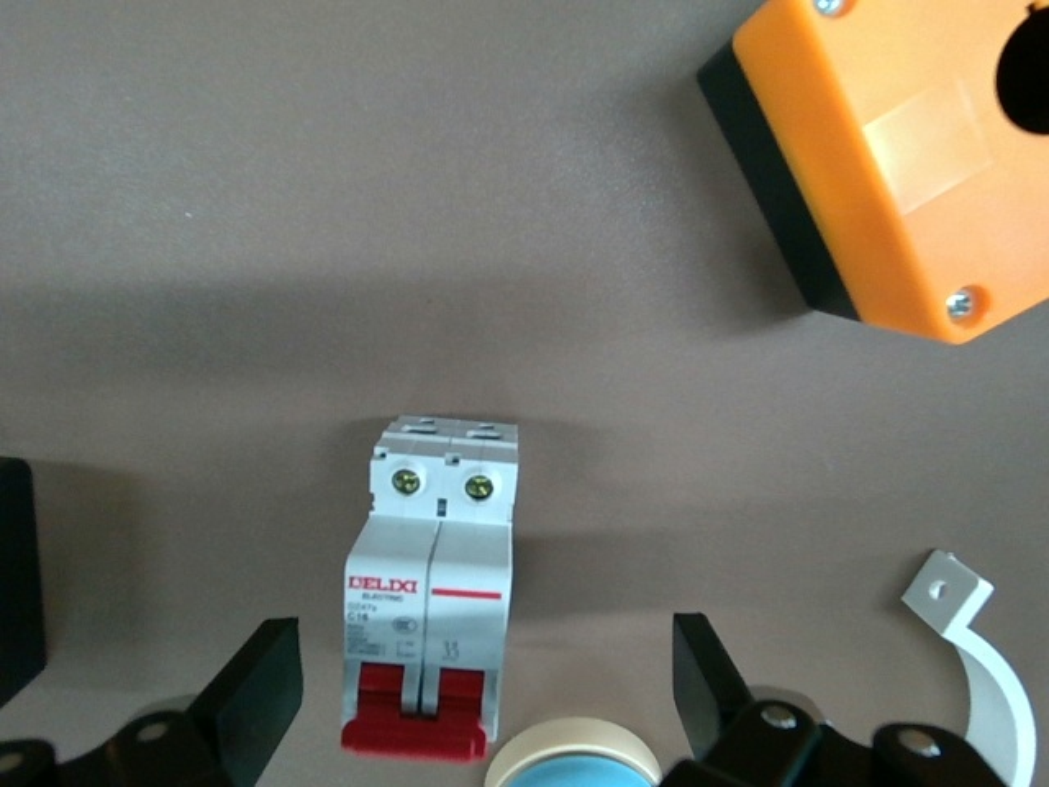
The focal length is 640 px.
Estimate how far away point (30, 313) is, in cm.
18.5
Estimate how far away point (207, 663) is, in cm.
21.2
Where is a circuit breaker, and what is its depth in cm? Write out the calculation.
Pixel: (428, 574)
Edges: (345, 582), (510, 593)
Size in the image = sqrt((510 - 345)^2 + (593 - 582)^2) = 165 px
Physical size ≈ 3.6 cm
Distance from the camera = focal length * physical size / size in the image = 640 * 3.6 / 165 = 14.0 cm
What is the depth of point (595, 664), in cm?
21.4
